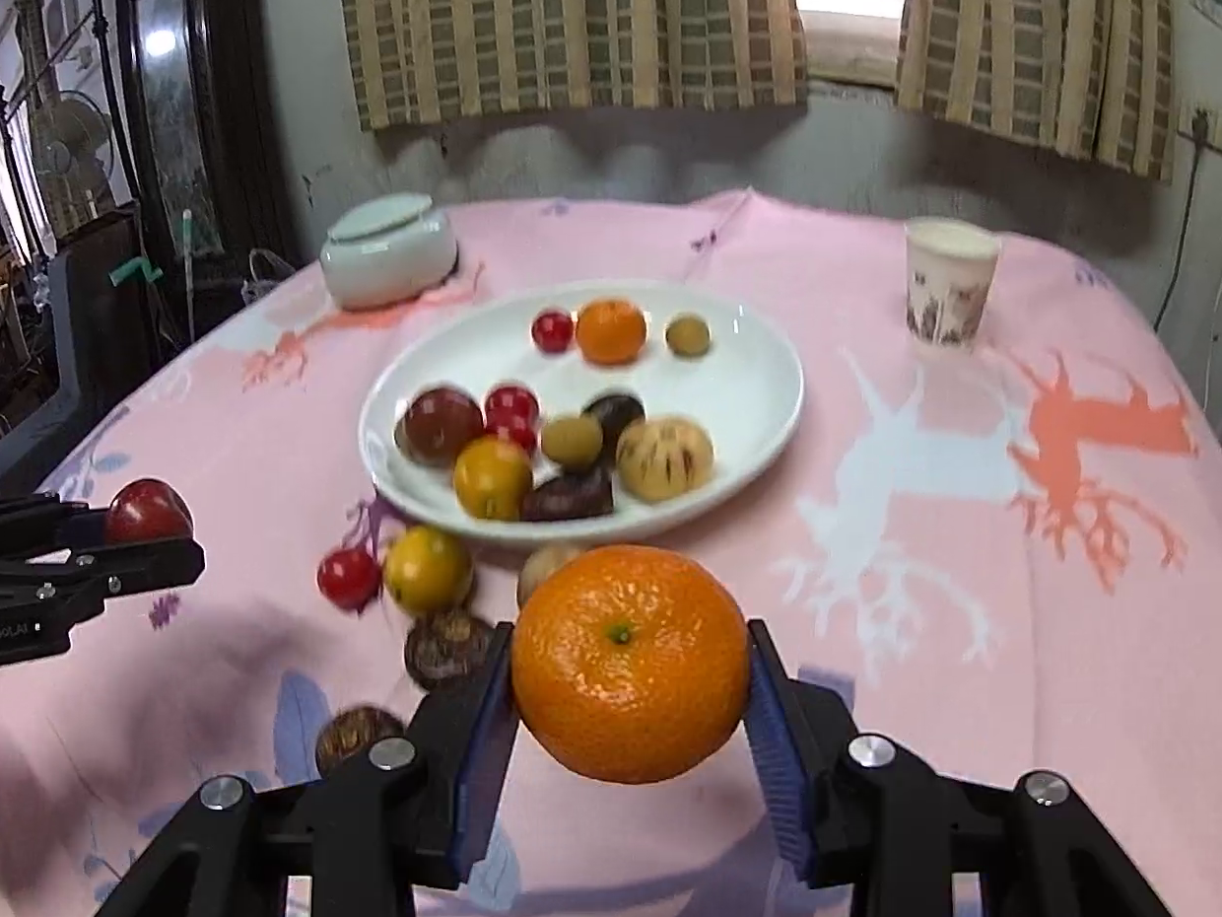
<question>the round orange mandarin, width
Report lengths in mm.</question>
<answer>42</answer>
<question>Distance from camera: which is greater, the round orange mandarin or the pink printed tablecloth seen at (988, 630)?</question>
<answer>pink printed tablecloth</answer>
